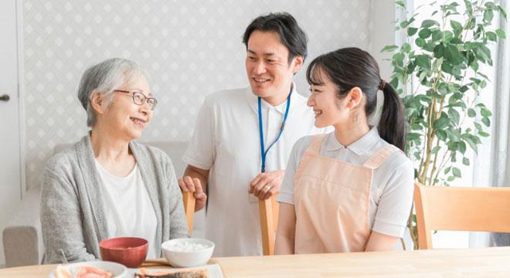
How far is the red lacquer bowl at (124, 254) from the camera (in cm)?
146.4
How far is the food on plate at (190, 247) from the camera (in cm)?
154.2
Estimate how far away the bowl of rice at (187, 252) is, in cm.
149.2
